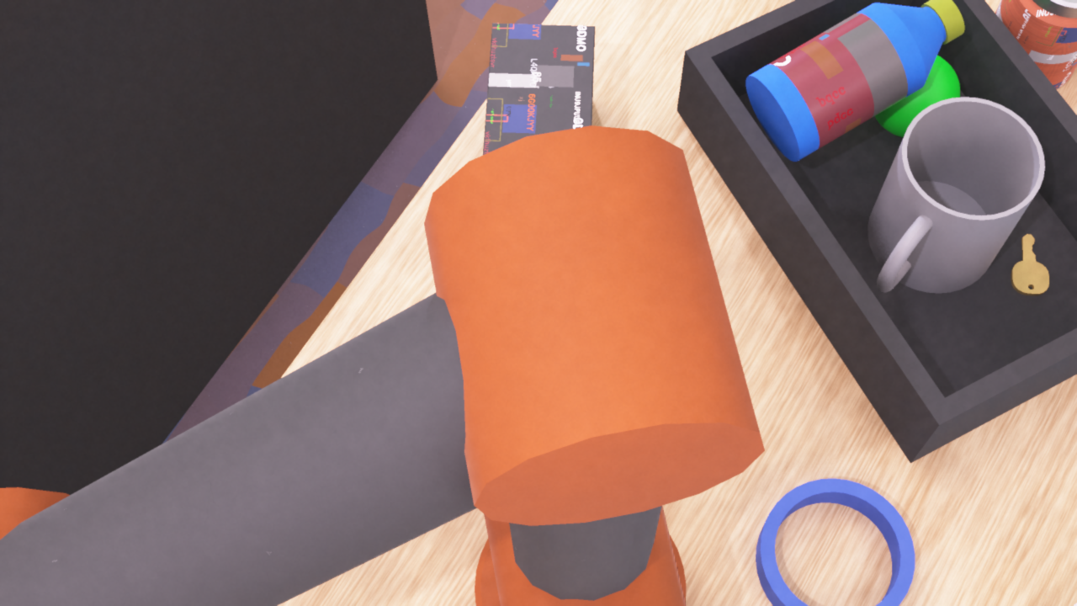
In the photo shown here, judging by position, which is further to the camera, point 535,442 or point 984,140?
point 984,140

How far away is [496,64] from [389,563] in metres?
0.329

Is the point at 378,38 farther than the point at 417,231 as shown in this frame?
Yes

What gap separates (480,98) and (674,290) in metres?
1.320

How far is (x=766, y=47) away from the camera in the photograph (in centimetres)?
96.0

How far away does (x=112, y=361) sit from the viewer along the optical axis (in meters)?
1.357

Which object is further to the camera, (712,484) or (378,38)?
(378,38)

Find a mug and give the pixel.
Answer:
(962, 177)

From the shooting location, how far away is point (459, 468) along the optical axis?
1.513 ft

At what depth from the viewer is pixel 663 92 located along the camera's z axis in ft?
3.312

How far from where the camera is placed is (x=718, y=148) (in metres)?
0.959

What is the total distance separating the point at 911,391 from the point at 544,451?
48.0 cm

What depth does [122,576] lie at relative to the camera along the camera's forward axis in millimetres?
499

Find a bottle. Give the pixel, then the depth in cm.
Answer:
(850, 73), 88.2 cm

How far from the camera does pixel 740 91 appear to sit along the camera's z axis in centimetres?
99.7

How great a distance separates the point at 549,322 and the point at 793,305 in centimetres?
53.9

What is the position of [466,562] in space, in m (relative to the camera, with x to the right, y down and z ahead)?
(-0.045, 0.163, 0.871)

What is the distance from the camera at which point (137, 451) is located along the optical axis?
150.5 centimetres

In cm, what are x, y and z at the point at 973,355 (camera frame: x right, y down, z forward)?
(28.8, 3.5, 91.9)
